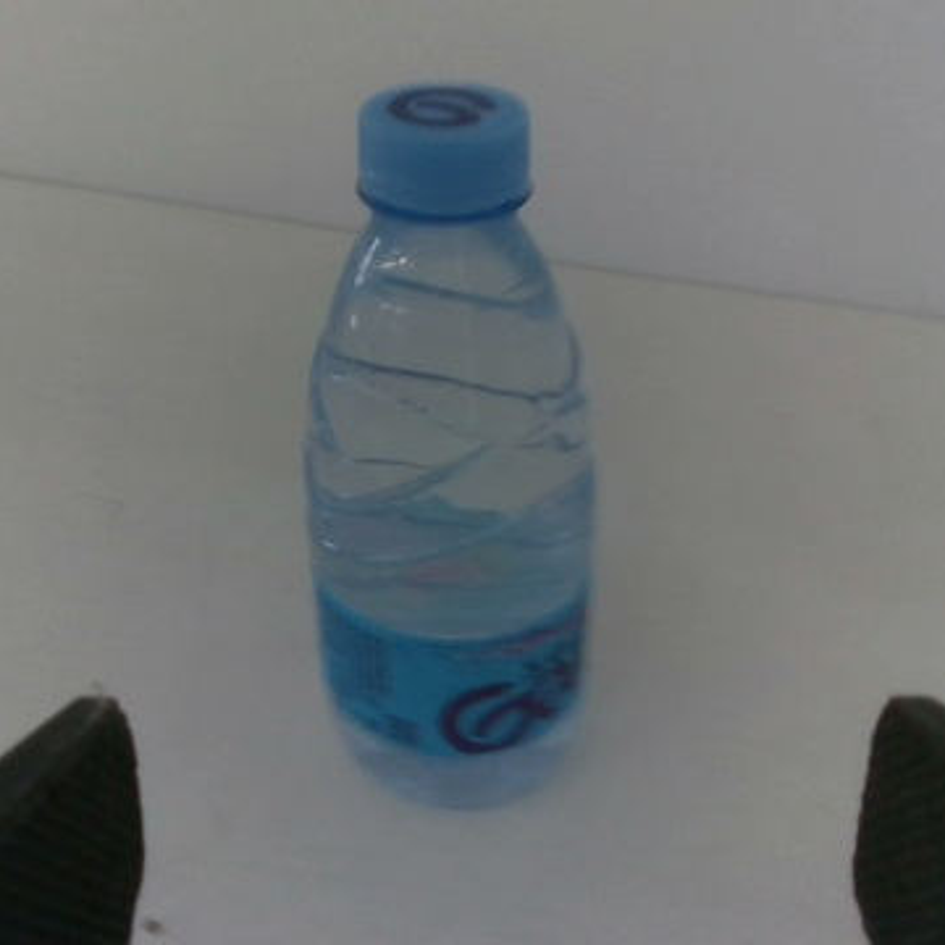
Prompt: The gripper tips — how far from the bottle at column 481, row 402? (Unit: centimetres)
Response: 11.8

